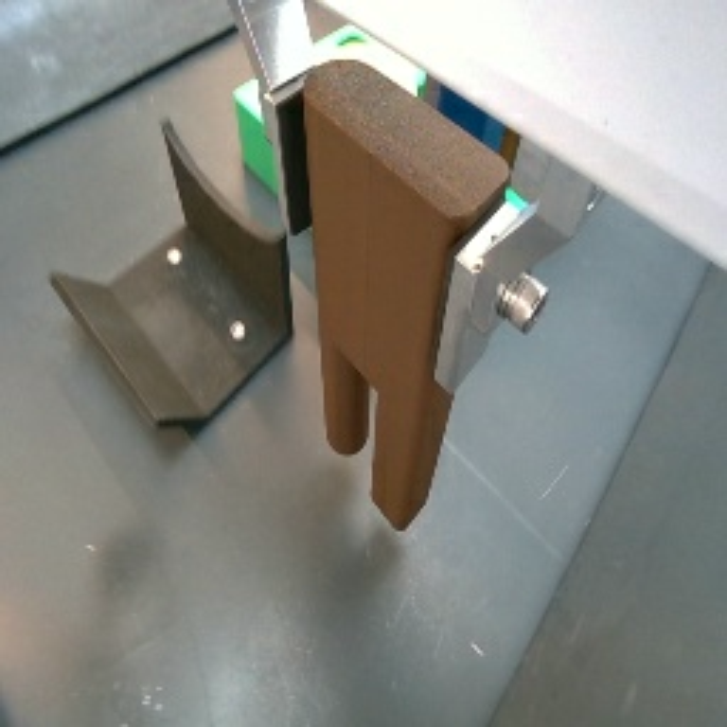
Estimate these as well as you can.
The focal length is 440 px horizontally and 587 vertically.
Of the spot at pixel (325,492) and the spot at pixel (217,682), the one with the larger depth is the spot at pixel (325,492).
In camera coordinates, the spot at pixel (208,424) has a depth of 288 mm.
The estimated depth of the spot at pixel (245,393) from the camera is 300 mm.
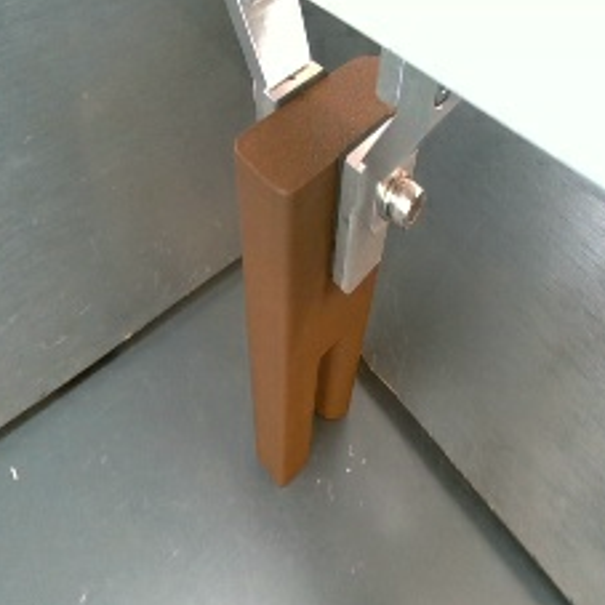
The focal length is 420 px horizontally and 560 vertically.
Of the spot at pixel (185,313) and the spot at pixel (326,81), the one with the larger depth is the spot at pixel (185,313).
In camera coordinates, the spot at pixel (59,75) has a depth of 236 mm.
The estimated depth of the spot at pixel (179,361) from the camera is 259 mm.
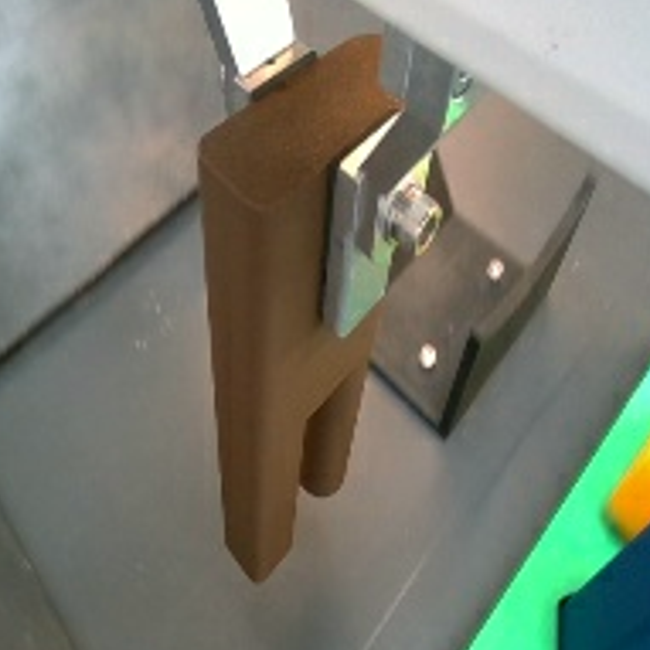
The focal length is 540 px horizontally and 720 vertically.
In camera coordinates, the spot at pixel (447,454) has a depth of 316 mm.
The estimated depth of the spot at pixel (49,76) from the camera is 342 mm.
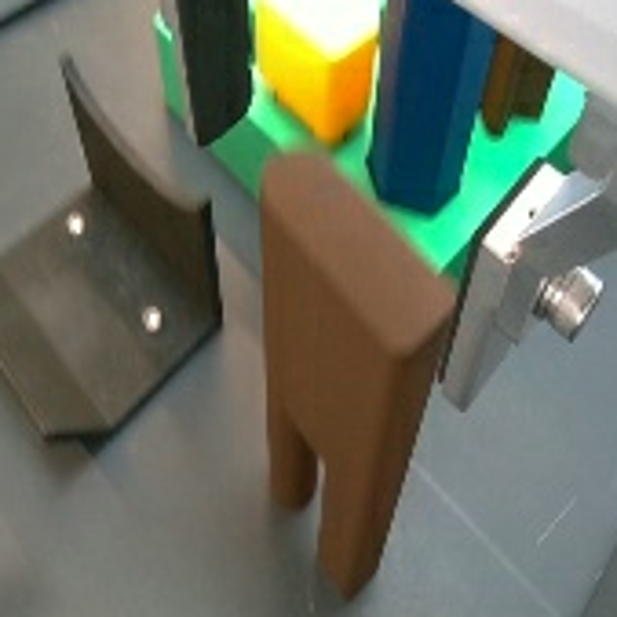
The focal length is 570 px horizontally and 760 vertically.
In camera coordinates, the spot at pixel (282,516) has a depth of 275 mm.
The estimated depth of the spot at pixel (388,615) from the camera is 255 mm.
